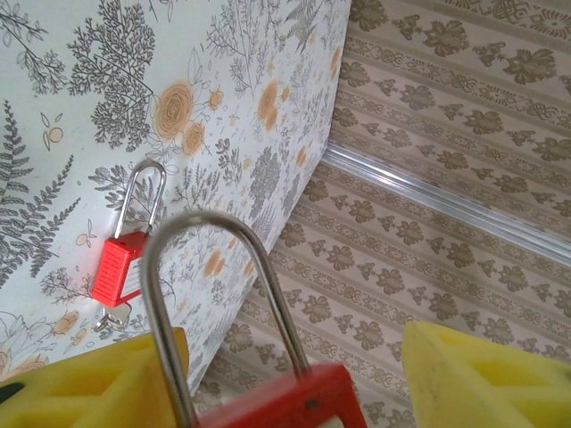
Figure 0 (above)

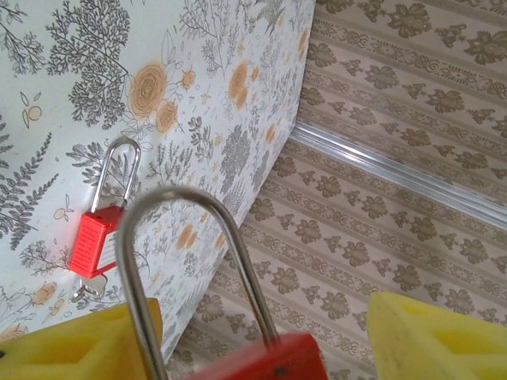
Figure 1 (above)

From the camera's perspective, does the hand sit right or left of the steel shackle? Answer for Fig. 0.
Right.

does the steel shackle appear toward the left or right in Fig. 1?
Left.

